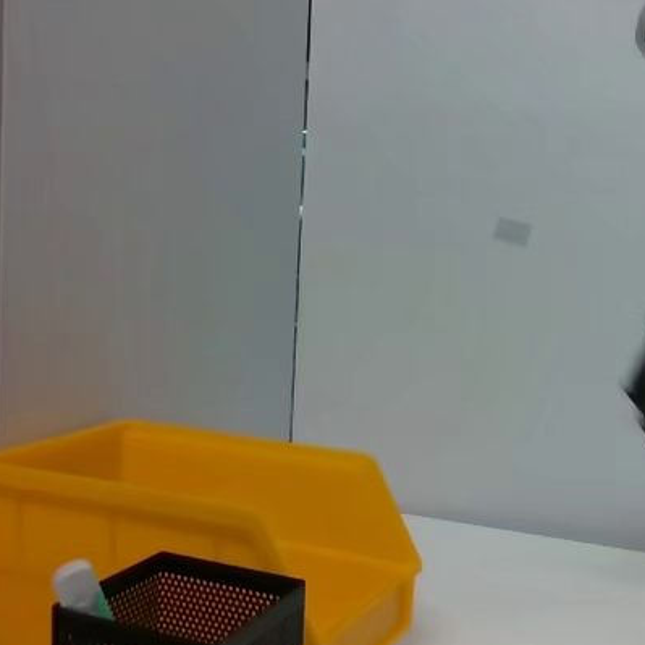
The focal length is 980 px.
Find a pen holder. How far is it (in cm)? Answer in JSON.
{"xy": [201, 626], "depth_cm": 42.3}
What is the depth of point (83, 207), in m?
0.62
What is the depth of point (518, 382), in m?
0.87
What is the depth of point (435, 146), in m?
0.87
